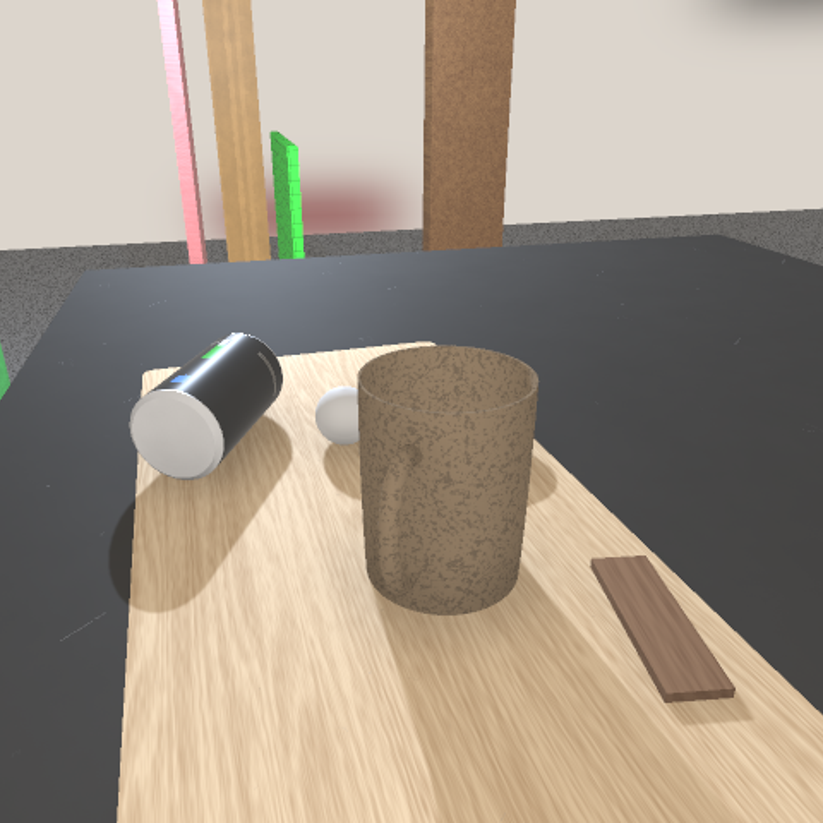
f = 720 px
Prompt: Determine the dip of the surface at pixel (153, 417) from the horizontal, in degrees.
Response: 90 degrees.

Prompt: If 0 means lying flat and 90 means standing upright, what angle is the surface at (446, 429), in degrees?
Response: 90 degrees.

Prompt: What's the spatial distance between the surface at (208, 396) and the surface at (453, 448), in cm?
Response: 20.9 cm.

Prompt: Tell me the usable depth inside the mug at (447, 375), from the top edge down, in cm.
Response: 10.5 cm.

